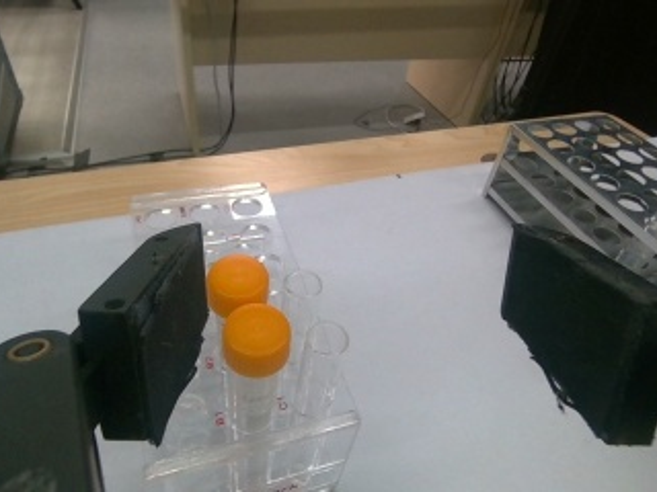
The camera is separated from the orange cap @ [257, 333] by 13.4 centimeters.
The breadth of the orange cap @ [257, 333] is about 2.0 centimeters.
